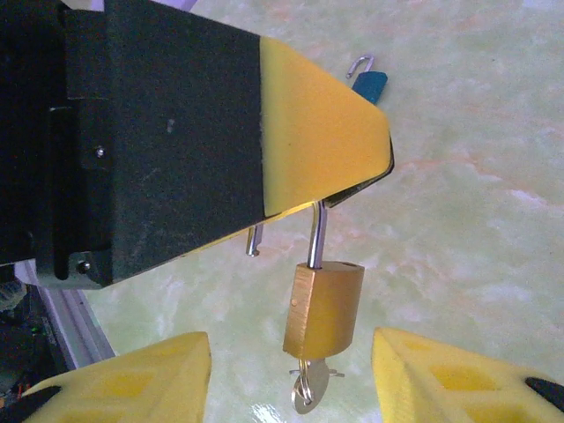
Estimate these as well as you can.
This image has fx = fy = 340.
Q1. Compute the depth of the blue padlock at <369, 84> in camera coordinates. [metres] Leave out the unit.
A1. 0.264

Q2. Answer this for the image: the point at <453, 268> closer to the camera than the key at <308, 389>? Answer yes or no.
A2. No

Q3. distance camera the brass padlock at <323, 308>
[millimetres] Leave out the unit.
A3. 91

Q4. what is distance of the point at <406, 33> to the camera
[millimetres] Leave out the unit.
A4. 281

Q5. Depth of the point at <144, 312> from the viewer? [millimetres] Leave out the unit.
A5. 299

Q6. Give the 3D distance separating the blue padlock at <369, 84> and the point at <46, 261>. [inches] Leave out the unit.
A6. 9.8

